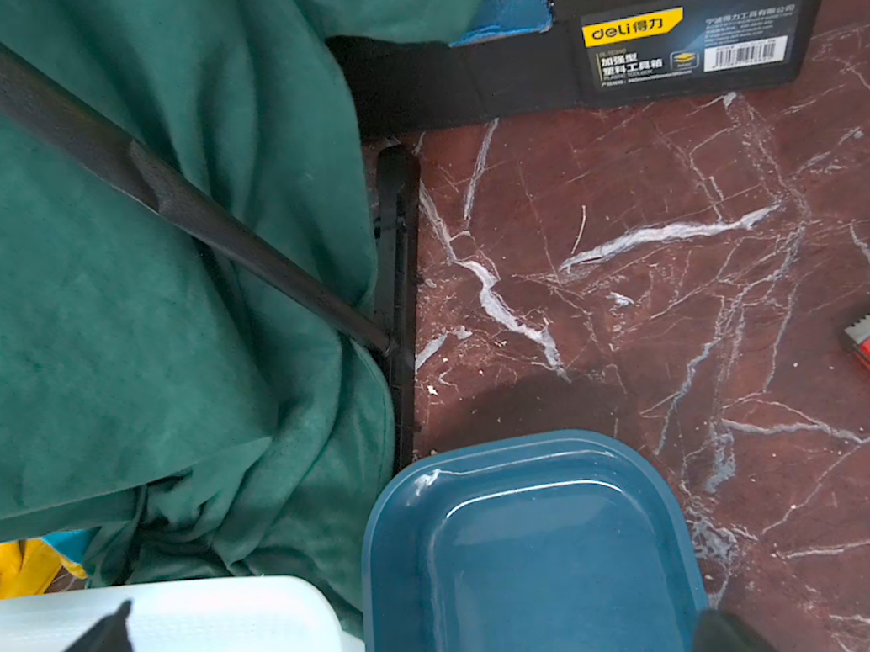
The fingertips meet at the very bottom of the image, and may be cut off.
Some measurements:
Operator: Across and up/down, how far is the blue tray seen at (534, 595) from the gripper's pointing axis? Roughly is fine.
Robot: Move the gripper 7 cm to the right and 19 cm down.
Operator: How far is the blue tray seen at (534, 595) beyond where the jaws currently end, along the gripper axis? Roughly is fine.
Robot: 16 cm forward.
